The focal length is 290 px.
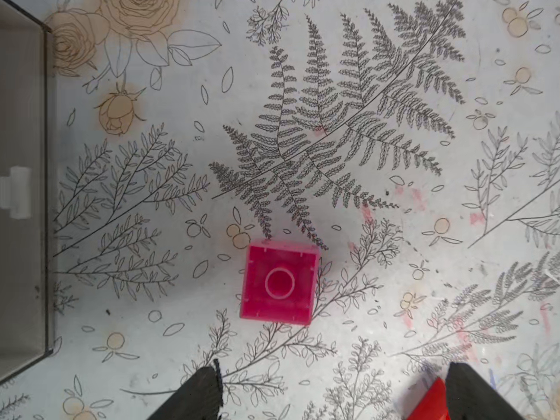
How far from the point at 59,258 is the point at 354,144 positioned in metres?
0.16

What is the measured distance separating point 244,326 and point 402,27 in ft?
0.55

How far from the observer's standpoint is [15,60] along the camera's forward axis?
14.4 centimetres

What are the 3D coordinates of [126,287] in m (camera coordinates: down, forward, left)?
(0.036, 0.162, 0.075)

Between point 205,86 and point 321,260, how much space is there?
0.10 meters

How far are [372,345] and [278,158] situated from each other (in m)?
0.10

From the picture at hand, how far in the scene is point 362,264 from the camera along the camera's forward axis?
0.490 ft

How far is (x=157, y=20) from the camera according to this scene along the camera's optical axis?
0.512ft

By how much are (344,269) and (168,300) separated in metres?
0.09

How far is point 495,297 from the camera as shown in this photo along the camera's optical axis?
142mm

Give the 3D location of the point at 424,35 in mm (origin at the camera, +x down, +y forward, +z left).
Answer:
(-86, 142, -76)

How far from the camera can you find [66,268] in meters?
0.17

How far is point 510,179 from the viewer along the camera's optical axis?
0.14 meters

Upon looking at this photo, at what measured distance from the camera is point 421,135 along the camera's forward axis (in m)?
0.14

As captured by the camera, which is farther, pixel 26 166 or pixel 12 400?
pixel 12 400

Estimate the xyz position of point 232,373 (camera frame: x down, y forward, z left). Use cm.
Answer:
(8.0, 15.8, 2.3)

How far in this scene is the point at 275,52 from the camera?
0.15 metres

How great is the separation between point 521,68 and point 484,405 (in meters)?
0.16

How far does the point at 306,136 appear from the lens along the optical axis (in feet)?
0.49
